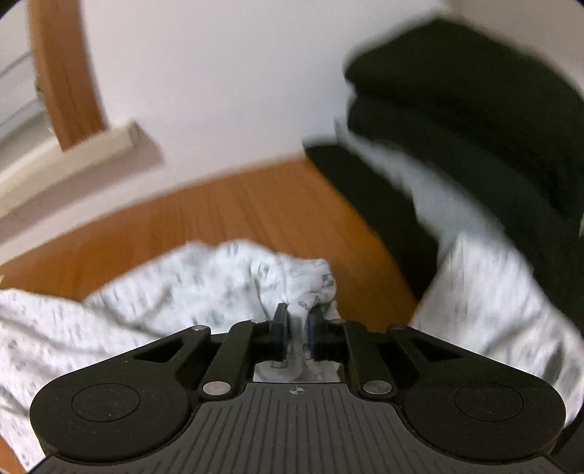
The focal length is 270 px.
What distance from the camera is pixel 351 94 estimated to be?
0.36m

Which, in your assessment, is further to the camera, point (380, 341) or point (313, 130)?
point (313, 130)

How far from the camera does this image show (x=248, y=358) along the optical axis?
0.235 ft

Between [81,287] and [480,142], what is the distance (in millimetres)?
407

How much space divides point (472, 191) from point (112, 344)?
300 mm

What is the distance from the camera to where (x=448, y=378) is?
5.6cm

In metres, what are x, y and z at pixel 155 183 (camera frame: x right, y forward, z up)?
(-0.191, 0.324, 0.080)

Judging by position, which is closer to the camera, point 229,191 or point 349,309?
point 349,309

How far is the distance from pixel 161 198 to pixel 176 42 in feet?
0.66

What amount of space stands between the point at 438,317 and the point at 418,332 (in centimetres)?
8.5

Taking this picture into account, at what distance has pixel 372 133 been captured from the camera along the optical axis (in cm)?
30.2

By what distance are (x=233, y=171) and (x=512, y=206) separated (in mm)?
330

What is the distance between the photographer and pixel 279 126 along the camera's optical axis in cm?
34.9

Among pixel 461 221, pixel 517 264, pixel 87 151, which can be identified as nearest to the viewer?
pixel 517 264

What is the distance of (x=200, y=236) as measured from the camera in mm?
265

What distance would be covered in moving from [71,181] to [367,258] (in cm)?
37.1

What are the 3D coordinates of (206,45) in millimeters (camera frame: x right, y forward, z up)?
(-108, 246, 231)

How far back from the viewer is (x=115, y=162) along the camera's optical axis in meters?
0.28

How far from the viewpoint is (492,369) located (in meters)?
0.06

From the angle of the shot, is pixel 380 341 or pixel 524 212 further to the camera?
pixel 524 212

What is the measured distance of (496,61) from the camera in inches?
7.62

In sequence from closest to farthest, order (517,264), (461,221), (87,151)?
(517,264) < (461,221) < (87,151)

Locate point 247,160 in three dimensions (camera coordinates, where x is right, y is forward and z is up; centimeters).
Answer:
(-7.1, 36.0, 11.4)
